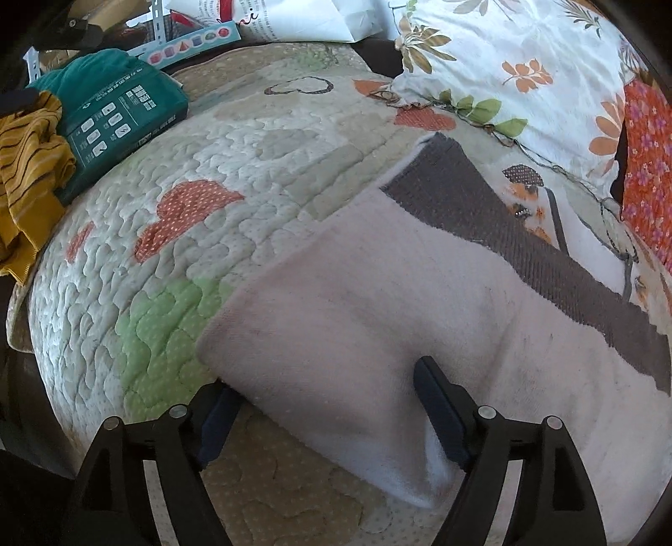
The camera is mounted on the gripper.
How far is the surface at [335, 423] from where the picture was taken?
9.4 centimetres.
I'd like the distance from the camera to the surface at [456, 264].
13.6 centimetres.
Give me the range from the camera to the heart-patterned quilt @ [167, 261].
14.4 centimetres.
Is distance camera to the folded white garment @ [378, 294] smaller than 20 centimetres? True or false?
True.
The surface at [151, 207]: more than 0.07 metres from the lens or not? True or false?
True.
